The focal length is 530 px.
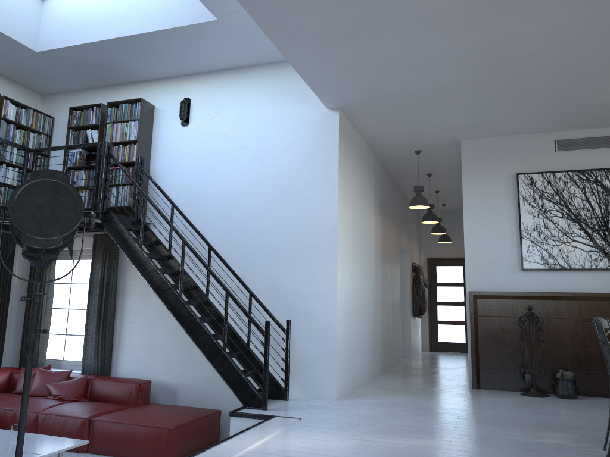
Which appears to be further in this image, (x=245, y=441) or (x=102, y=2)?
(x=102, y=2)

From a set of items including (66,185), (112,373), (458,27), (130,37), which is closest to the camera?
(66,185)

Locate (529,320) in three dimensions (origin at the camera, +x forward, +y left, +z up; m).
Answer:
(6.38, -2.72, -1.37)

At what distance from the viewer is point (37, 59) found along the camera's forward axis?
22.1 feet

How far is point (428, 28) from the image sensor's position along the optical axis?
4.44 metres

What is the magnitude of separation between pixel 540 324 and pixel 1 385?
6.62 m

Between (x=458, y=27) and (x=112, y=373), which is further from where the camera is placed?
(x=112, y=373)

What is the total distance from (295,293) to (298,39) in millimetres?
2817

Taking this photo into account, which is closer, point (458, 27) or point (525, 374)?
point (458, 27)

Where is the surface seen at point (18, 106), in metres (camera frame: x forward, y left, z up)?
(7.30, 3.96, 1.40)

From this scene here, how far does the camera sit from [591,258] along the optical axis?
650 cm

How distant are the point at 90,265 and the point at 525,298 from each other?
227 inches

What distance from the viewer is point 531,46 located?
4713 mm

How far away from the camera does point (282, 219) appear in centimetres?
626

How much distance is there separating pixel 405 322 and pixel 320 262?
5.57 m

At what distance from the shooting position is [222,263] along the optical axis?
6.41m

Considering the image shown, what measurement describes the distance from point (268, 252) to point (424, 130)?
8.69 feet

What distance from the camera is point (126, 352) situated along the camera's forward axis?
21.8ft

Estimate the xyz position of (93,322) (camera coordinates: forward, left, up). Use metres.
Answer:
(6.75, 2.71, -1.48)

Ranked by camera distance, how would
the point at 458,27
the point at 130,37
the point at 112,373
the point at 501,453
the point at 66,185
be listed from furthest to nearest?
the point at 112,373
the point at 130,37
the point at 458,27
the point at 501,453
the point at 66,185

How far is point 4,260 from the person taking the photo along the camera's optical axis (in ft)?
23.1

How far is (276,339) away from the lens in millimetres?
6012

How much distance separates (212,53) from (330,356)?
12.7 ft
